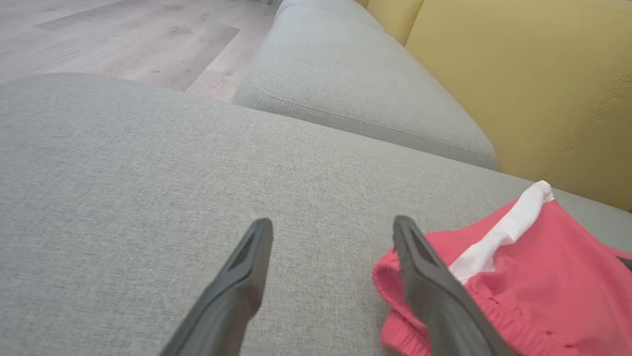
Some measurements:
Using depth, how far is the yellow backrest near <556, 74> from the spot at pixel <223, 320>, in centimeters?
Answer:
78.0 cm
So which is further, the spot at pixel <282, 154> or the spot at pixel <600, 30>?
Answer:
the spot at pixel <600, 30>
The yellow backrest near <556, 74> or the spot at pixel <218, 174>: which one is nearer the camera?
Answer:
the spot at pixel <218, 174>
